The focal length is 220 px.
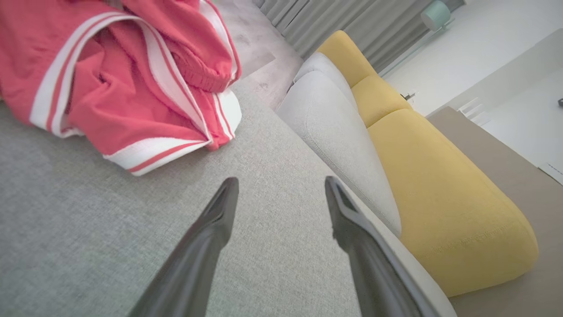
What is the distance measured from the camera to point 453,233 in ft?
2.28

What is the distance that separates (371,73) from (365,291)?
2.92 meters

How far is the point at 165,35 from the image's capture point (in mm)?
165

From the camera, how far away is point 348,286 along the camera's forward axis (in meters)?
0.25

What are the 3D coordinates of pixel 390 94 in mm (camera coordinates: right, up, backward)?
(899, 606, -1755)

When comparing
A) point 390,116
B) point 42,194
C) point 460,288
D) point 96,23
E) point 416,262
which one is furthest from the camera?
point 390,116

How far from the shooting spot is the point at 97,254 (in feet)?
0.39

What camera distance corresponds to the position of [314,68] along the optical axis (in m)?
1.59

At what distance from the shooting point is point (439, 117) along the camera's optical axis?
162.3 centimetres

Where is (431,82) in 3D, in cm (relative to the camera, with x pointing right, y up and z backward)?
(143.3, 82.2, -200.1)

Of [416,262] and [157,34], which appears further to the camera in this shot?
[416,262]

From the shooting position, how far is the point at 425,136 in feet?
3.72

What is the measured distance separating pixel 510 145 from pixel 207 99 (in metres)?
1.90

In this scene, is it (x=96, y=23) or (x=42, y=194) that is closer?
(x=42, y=194)

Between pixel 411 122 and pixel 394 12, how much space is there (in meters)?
2.53

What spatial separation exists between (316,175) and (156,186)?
0.856ft

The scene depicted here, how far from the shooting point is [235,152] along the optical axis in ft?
0.79

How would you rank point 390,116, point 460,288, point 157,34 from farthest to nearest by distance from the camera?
point 390,116 > point 460,288 > point 157,34

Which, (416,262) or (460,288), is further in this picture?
(460,288)

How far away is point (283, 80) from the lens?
1.90 metres

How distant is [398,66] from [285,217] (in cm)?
341.1

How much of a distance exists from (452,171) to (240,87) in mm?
925

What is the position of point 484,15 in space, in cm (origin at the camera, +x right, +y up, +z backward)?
(213.8, 161.2, -210.5)
